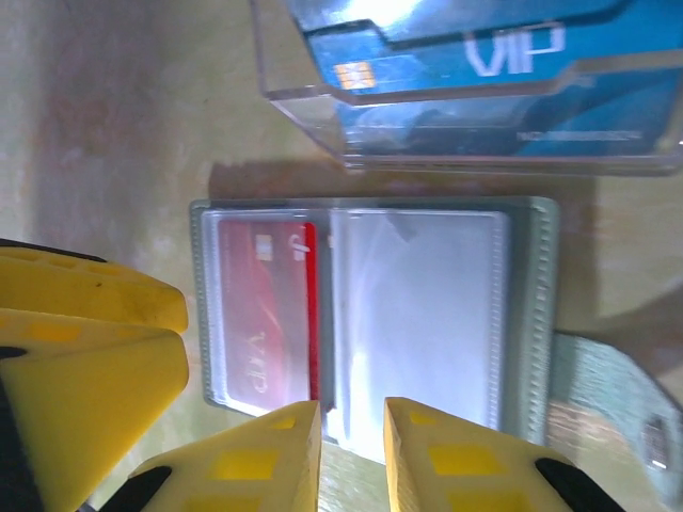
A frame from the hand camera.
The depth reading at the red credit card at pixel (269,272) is 6.9 inches.
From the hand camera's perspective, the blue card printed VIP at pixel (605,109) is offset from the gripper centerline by 2.5 inches up.
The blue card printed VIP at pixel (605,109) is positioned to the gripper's right.
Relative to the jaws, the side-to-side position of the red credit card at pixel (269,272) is 1.3 inches left.
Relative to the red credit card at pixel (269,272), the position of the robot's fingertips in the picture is lower.
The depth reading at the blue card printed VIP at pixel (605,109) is 3.8 inches.
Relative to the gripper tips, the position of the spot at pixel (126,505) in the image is lower.
